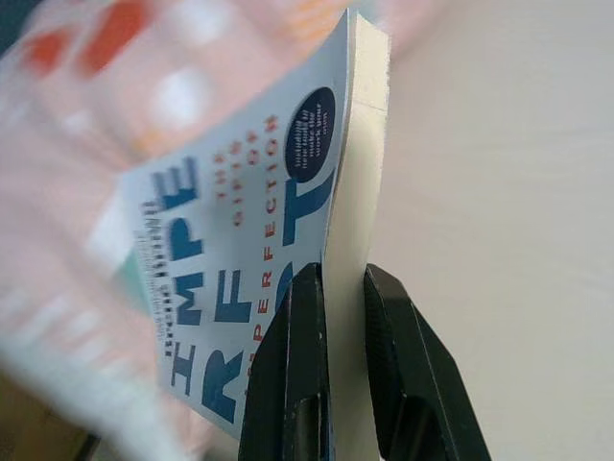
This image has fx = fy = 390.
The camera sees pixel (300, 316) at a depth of 8 cm.
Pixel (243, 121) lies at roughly 16 cm from the camera.
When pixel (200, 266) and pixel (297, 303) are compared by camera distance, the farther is pixel (200, 266).
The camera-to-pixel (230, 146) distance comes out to 16 cm.
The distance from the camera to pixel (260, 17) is 30 cm.
